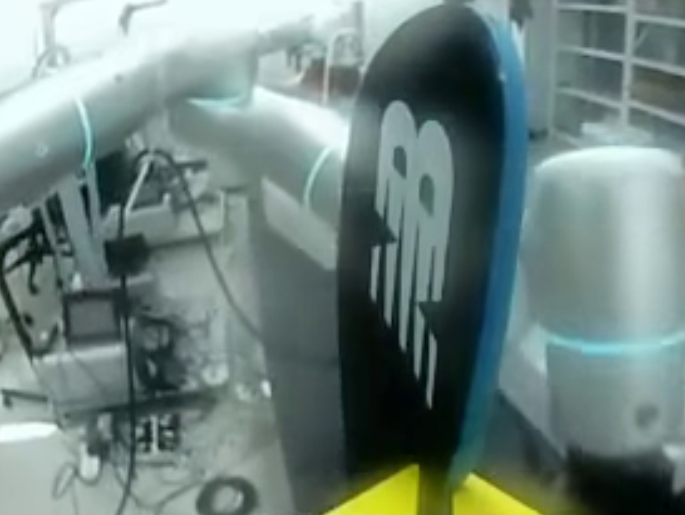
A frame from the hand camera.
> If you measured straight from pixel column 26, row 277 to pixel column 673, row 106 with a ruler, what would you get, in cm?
480.8 centimeters
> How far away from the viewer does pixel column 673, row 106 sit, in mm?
3336 millimeters
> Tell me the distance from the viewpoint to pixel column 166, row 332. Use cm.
232.1 centimeters
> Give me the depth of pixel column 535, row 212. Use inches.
12.2 inches
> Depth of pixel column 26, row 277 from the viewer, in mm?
3131 millimeters
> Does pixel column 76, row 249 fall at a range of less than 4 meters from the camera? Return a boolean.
True
